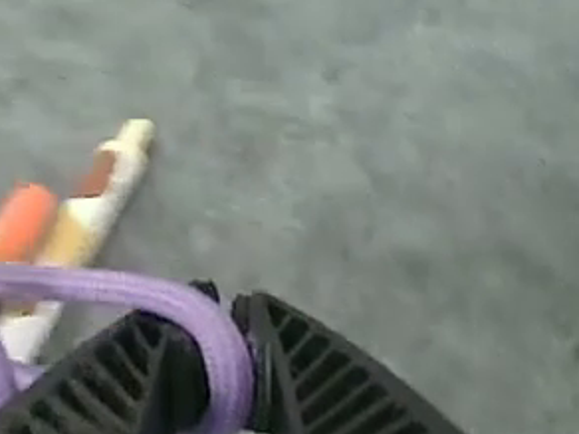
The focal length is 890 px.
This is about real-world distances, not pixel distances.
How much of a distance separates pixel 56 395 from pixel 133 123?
134 mm

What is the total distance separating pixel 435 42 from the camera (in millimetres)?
258

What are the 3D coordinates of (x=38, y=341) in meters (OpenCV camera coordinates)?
(-0.055, 0.028, 0.201)

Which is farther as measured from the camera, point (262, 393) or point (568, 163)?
point (568, 163)

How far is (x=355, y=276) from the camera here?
0.232 metres

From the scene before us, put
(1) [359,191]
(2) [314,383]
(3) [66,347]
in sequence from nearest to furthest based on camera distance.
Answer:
(2) [314,383] < (3) [66,347] < (1) [359,191]

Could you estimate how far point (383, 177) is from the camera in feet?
0.792

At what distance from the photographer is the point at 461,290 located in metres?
0.234

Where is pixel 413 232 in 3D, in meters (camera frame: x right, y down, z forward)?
(0.033, 0.004, 0.237)

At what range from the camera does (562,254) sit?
0.793 feet

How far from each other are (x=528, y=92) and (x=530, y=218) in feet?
0.129

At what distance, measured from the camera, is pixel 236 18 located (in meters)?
0.251

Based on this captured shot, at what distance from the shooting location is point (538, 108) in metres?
0.255

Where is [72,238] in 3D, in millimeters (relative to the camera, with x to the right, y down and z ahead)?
(-50, 5, 208)

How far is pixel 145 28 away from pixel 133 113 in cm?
2.6

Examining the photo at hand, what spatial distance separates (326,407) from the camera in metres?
0.110

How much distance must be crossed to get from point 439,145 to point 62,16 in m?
0.110

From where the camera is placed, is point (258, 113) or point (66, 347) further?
point (258, 113)

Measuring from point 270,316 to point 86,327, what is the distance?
0.101 meters

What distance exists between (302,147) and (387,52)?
0.131 ft

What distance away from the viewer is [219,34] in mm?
248

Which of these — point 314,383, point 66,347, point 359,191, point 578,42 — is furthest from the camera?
point 578,42
